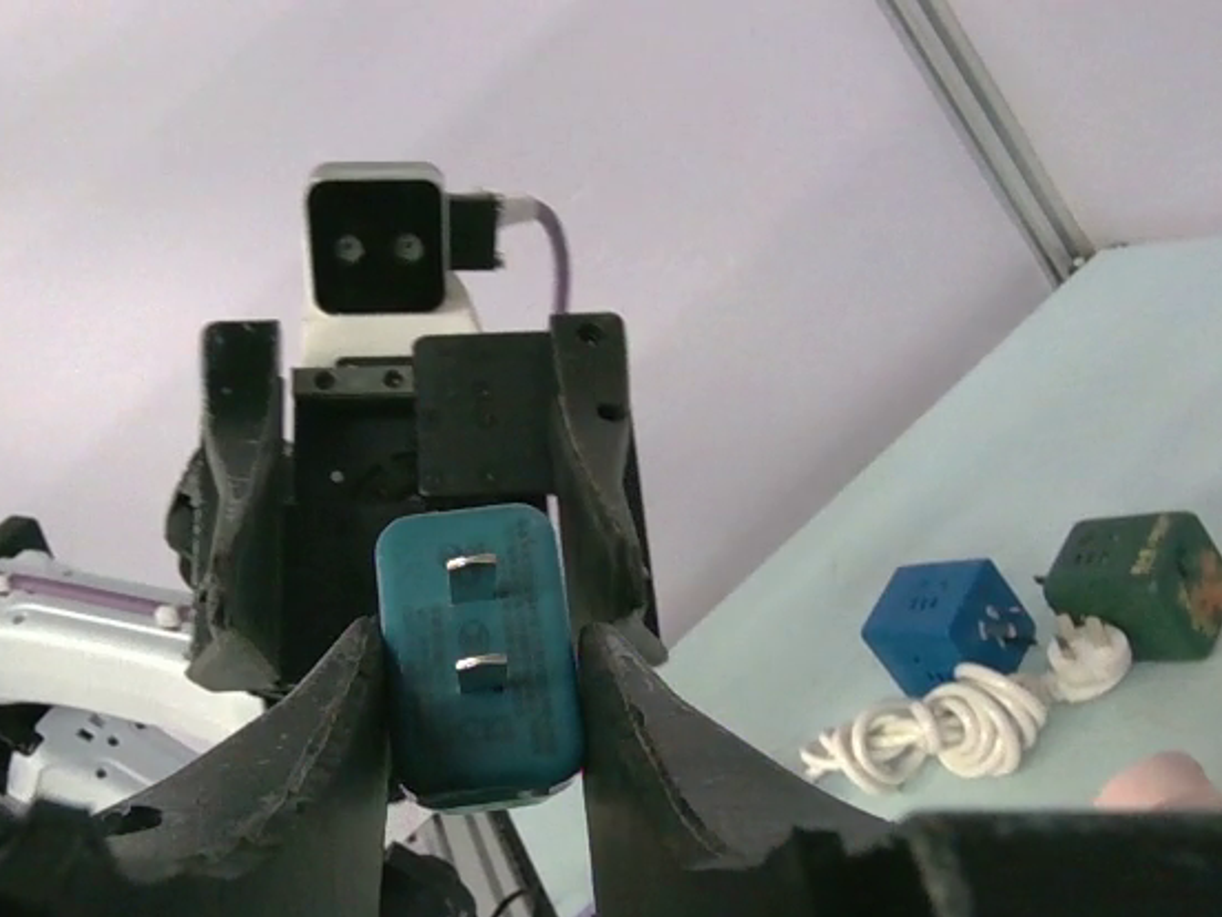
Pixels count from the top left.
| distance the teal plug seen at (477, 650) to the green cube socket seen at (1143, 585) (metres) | 0.435 |
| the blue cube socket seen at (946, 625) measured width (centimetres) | 8.5 |
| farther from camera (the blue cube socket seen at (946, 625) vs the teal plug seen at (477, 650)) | blue cube socket |
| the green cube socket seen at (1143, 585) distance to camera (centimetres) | 44.0 |
